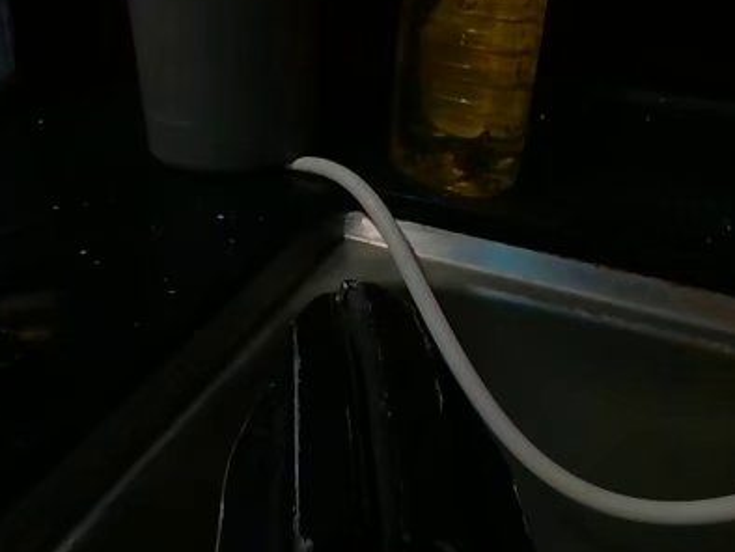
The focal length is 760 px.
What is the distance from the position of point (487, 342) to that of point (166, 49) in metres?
0.24

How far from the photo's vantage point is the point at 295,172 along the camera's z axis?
0.47 metres

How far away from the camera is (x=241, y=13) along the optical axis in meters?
0.41

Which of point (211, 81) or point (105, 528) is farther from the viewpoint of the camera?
point (211, 81)

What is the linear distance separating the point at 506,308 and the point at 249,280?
142mm

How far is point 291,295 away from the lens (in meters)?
0.41

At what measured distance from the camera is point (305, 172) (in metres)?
0.47

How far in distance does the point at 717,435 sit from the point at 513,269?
0.416ft

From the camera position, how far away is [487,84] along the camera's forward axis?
0.43 m

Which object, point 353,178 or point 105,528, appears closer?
point 105,528

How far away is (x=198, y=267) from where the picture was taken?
37.5 centimetres

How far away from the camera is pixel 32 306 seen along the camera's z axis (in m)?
0.33

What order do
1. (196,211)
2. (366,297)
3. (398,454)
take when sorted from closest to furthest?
1. (398,454)
2. (366,297)
3. (196,211)

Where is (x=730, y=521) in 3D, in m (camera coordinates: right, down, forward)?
(0.174, 0.117, 0.402)

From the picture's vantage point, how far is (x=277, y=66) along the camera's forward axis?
16.96 inches

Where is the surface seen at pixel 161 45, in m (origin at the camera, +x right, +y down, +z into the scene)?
(-0.119, -0.133, 0.421)

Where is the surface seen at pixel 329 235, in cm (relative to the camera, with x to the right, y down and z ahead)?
(-2.3, -2.4, 44.8)

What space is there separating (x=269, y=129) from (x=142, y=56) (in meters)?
0.09

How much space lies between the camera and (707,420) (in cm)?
41.0

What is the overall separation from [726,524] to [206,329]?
0.28 meters

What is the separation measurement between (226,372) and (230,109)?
0.532 ft

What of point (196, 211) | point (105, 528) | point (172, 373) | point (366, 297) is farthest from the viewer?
point (196, 211)
